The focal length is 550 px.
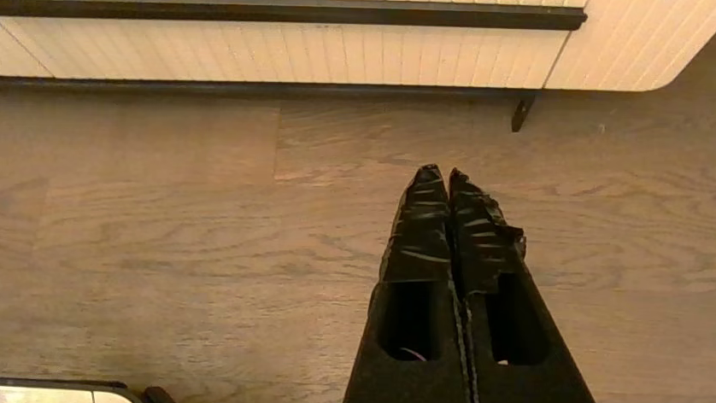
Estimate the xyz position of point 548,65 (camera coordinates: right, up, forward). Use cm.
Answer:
(21.8, 15.6, 62.4)

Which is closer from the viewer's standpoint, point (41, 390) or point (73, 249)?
point (41, 390)

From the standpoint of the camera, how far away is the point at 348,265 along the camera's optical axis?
0.718m

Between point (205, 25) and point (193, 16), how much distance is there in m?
0.039

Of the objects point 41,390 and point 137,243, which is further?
point 137,243

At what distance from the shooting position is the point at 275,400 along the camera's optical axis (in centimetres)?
66.1

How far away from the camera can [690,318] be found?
655 millimetres

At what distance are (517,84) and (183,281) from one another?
0.490 m

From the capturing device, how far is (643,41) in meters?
0.568

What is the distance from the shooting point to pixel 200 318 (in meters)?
0.706

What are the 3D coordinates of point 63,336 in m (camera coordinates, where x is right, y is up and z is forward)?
(-0.370, -0.171, 0.709)

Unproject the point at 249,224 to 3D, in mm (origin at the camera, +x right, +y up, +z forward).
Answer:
(-145, -32, 748)

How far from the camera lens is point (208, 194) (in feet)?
2.519

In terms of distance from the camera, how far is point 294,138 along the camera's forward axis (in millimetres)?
790

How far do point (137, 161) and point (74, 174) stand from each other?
0.285ft

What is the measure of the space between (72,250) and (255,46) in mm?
381

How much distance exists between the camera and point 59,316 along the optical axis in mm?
720

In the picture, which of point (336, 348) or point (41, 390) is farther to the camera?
point (336, 348)

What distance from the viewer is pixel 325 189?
2.492ft

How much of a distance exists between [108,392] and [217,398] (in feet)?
0.751

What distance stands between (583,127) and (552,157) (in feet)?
0.219
